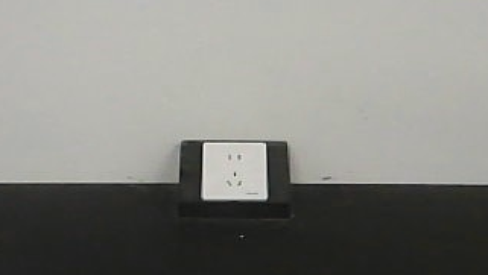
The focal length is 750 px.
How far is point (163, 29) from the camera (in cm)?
96.0
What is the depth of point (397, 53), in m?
0.971
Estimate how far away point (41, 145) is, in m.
1.023
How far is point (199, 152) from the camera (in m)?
1.000
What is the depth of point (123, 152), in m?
1.035
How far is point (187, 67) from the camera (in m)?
0.987
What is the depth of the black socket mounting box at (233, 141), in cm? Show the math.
Actual size ≈ 15.0 cm
Opposite edges: (178, 142), (288, 140)
Size in pixels = sqrt((288 - 178)^2 + (142 - 140)^2) = 110 px
Distance = focal length * actual size / size in pixels = 750 * 15.0 / 110 = 102.3 cm
